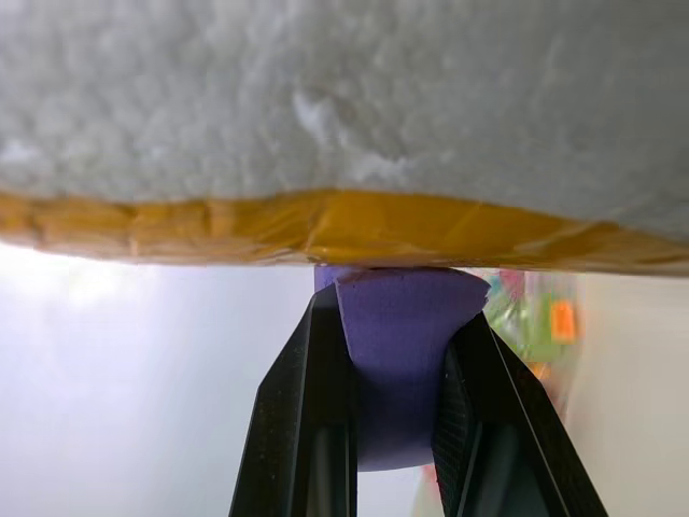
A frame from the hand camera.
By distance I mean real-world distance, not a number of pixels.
distance from the spot at pixel column 353, row 95 to the spot at pixel column 600, row 170 = 3 centimetres
the spot at pixel column 403, row 86 range from camera = 5 centimetres
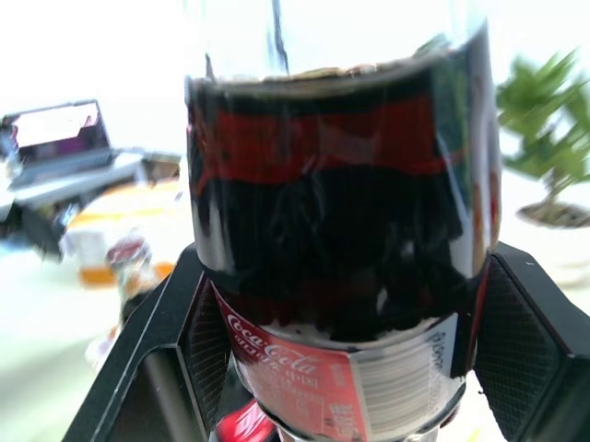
distance from the spot at pixel column 324, row 412 to the spot at pixel column 514, row 337 = 4 centimetres
the spot at pixel column 514, row 337 range from camera = 6 centimetres
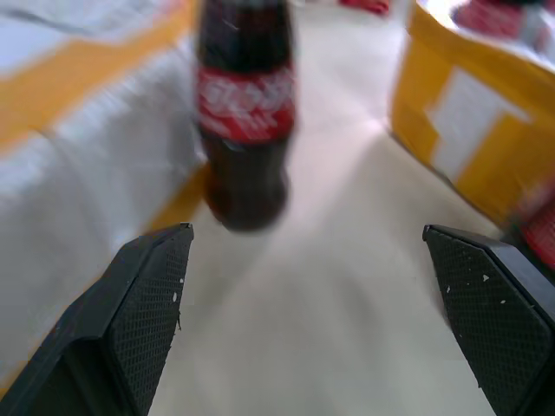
distance from the spot at pixel column 433, row 103 to the spot at pixel column 212, row 65 = 17 centimetres
the spot at pixel column 329, row 295 range from camera = 20 centimetres
